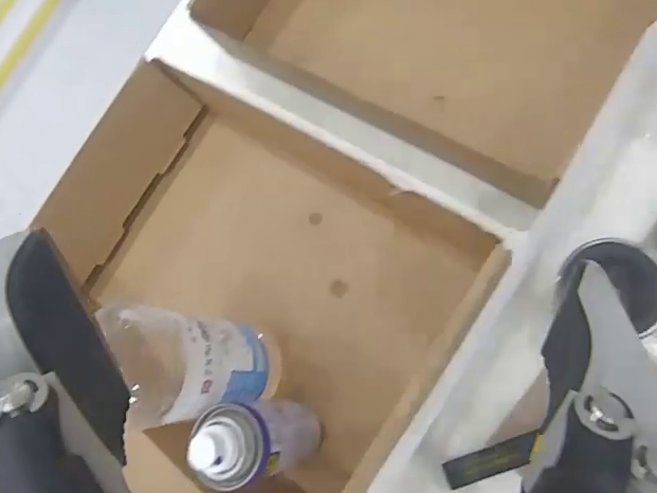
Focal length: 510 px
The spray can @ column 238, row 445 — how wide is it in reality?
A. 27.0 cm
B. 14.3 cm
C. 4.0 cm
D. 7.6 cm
C
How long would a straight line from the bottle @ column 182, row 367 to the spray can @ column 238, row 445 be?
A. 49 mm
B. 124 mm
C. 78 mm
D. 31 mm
A
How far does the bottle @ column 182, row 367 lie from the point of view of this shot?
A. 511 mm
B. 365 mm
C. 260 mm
C
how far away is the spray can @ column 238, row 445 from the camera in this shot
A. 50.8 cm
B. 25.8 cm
B
